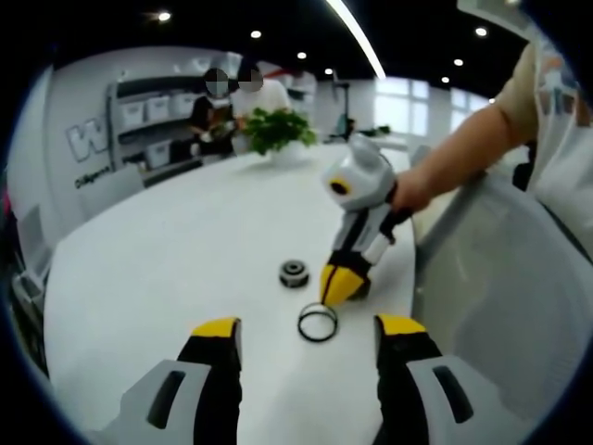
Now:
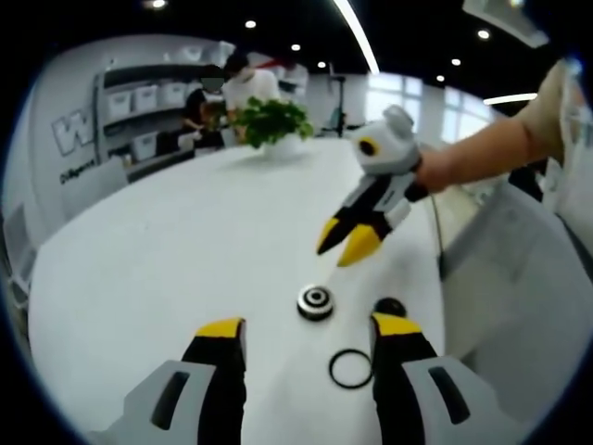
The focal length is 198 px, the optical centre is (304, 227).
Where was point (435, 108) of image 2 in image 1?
[443, 110]
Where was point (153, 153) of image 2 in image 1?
[167, 161]
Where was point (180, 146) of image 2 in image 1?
[192, 155]
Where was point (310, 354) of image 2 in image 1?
[285, 312]
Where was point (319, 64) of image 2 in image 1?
[326, 71]
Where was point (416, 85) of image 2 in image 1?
[422, 88]
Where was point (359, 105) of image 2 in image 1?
[367, 110]
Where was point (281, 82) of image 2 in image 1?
[289, 91]
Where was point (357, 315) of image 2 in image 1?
hidden
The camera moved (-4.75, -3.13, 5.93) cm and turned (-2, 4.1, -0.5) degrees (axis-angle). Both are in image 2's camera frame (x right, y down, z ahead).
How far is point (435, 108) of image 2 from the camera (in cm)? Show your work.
In image 1: (443, 110)
Lens distortion: too large to triangulate
Depth ~ 334.9 cm
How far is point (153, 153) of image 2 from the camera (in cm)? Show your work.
In image 1: (167, 161)
Lens distortion: too large to triangulate
Depth ~ 156.5 cm
